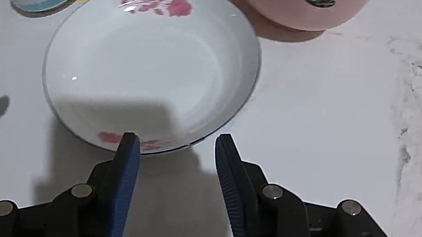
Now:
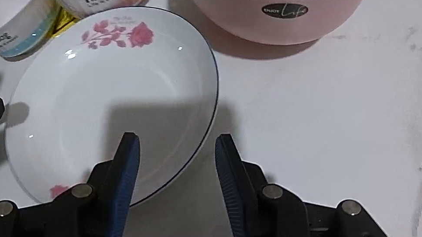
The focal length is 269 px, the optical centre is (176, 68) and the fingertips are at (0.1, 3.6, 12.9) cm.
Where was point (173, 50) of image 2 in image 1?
[212, 23]
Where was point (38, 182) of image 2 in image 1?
[85, 124]
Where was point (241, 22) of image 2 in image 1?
[276, 5]
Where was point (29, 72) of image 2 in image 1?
[68, 24]
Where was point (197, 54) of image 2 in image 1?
[236, 28]
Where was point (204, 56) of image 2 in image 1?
[244, 29]
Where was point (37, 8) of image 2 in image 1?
out of view
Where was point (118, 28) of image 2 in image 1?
out of view
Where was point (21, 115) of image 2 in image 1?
[61, 63]
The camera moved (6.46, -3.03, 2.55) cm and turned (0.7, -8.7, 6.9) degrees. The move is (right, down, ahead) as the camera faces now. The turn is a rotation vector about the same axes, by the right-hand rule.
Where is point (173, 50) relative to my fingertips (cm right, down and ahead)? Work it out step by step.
Match in image 1: (212, 23)
Lens distortion: small
Without the rotation = (212, 23) rotated by (-0.7, 8.7, -6.9) degrees = (249, 18)
Parallax in x = 249 - 173 = 76 px
Pixels from centre = 249 - 176 = 73 px
Depth = (focal length × move right - pixels from centre × move ahead) / parallax = (269 × 6.46 - 73 × 2.55) / 76 = (1737.74 - 186.15) / 76 = 1551.59 / 76 = 20.4 cm
Right of the camera = (x - centre x) × depth / focal length = (173 - 176) × 20.4 / 269 = -0.2 cm
Down from the camera = (y - centre y) × depth / focal length = (50 - 68) × 20.4 / 269 = -1.4 cm
Offset = (right, down, depth) - fingertips = (-0.2, -1.4, 20.4) - (0.1, 3.6, 12.9) = (-0.3, -5.0, 7.5) cm
Would the fingertips close on that exact spot? no
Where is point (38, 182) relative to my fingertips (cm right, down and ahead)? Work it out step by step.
Match in image 1: (85, 124)
Lens distortion: too large to triangulate
Depth by eye ≈ 15.7 cm
Right of the camera ≈ -9.6 cm
Down from the camera ≈ 7.9 cm
Offset = (right, down, depth) - fingertips = (-9.6, 7.9, 15.7) - (0.1, 3.6, 12.9) = (-9.7, 4.3, 2.8) cm
Would the fingertips close on that exact spot? no
